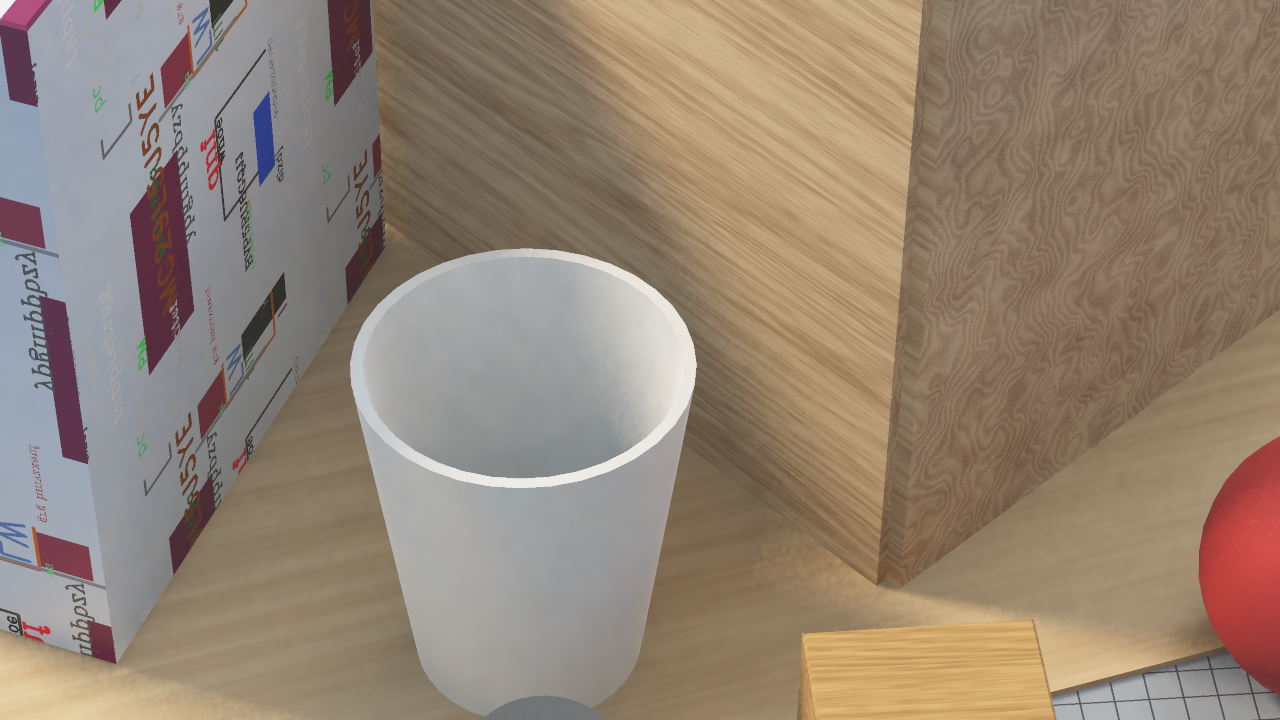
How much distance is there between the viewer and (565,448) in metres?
0.888

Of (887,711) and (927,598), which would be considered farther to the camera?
(927,598)

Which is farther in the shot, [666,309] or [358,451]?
[358,451]

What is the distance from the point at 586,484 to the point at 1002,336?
129mm

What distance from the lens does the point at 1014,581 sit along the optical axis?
910 mm

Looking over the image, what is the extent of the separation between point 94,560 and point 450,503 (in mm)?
104

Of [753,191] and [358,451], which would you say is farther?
[358,451]

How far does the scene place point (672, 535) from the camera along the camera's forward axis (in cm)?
92.0

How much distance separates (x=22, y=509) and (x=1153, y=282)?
29.4 cm

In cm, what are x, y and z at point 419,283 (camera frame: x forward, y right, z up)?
(84.9, -5.3, 1.8)

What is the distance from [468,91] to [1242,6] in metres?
0.204

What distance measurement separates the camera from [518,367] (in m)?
0.875

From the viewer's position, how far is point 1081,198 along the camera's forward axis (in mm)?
868

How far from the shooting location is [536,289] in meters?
0.861

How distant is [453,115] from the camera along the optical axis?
37.44 inches

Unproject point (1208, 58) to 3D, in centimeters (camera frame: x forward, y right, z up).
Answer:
(87.7, 14.0, 7.4)

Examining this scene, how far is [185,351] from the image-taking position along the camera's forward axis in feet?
2.877
